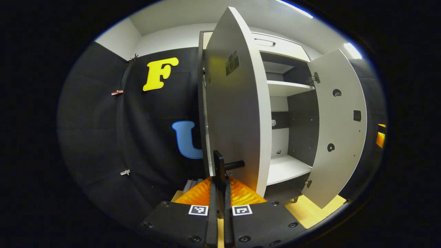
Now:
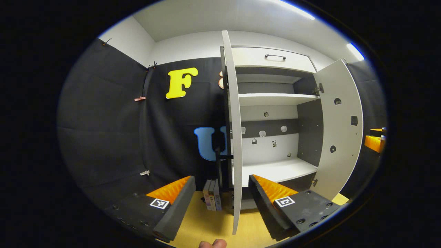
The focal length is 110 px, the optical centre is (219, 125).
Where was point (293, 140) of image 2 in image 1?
[283, 135]
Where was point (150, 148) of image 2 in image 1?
[128, 145]
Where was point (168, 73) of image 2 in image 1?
[148, 64]
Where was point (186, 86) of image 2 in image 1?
[165, 76]
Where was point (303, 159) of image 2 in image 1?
[294, 157]
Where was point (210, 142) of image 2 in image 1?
[190, 138]
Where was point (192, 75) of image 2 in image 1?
[171, 66]
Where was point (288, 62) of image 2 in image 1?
[278, 48]
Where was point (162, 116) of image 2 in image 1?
[139, 110]
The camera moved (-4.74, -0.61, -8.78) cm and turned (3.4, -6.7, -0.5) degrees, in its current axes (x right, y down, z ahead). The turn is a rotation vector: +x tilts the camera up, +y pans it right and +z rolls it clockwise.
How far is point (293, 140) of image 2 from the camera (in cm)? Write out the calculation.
Same point in image 1: (283, 135)
Lens distortion: too large to triangulate
Estimated depth ≈ 69.0 cm
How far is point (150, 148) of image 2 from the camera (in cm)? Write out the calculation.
Same point in image 1: (128, 145)
Lens distortion: too large to triangulate
Estimated depth ≈ 79.4 cm
